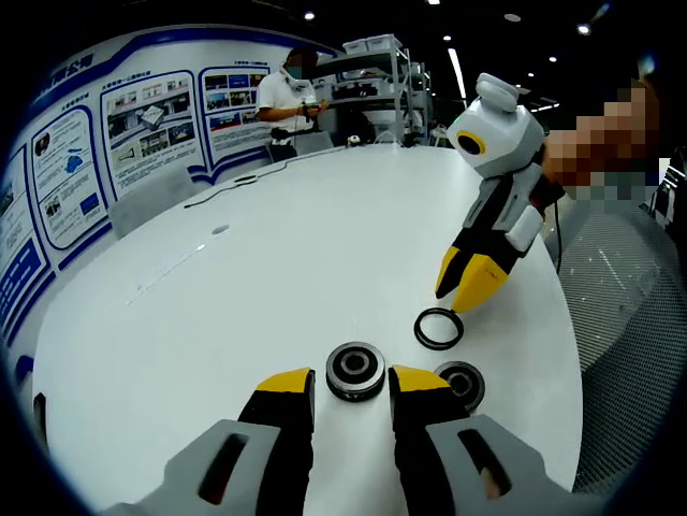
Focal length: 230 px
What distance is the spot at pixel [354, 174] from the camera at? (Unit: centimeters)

approx. 68.2 cm

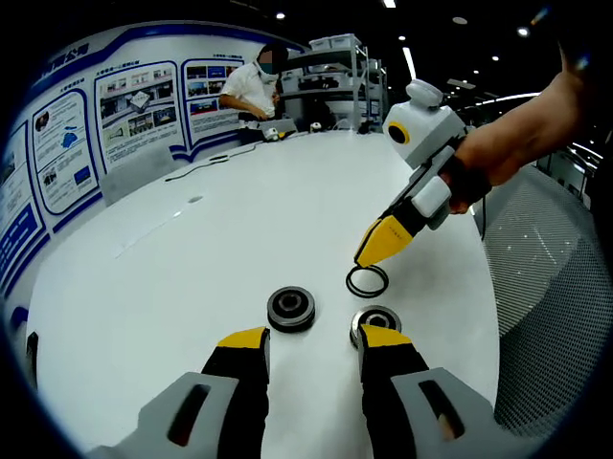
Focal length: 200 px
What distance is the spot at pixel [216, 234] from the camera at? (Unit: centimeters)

approx. 30.0 cm

